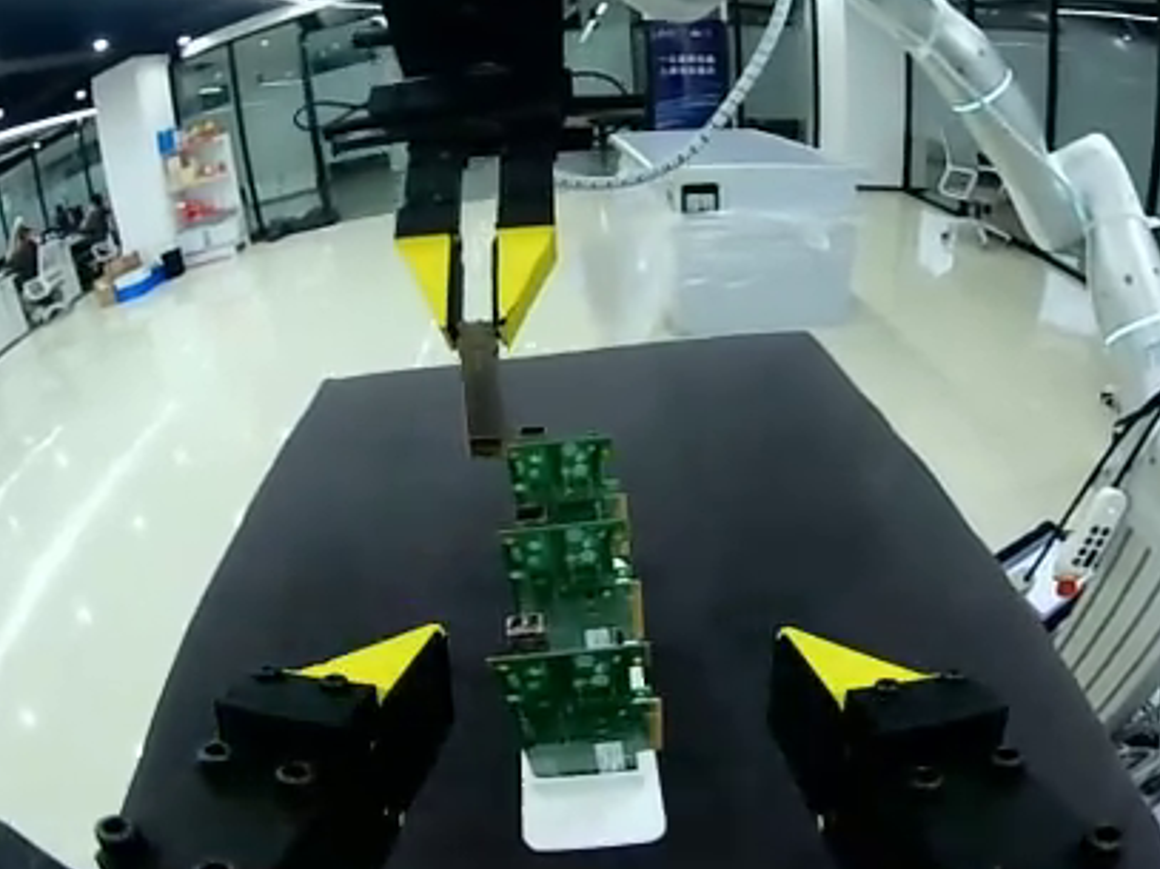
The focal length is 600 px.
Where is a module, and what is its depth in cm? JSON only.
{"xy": [574, 673], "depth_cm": 23.0}
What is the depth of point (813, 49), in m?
4.712
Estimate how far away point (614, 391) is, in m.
0.711
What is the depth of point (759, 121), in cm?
501.3
